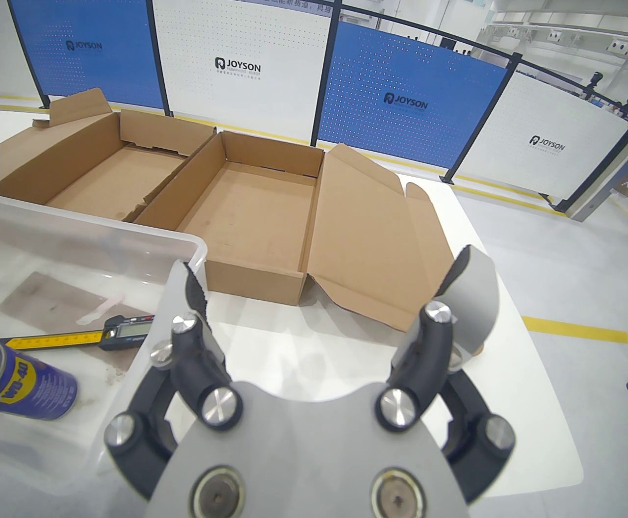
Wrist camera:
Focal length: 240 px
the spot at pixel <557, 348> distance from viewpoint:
3.9ft
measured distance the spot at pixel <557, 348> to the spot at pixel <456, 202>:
4.5ft
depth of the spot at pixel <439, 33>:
5.7ft
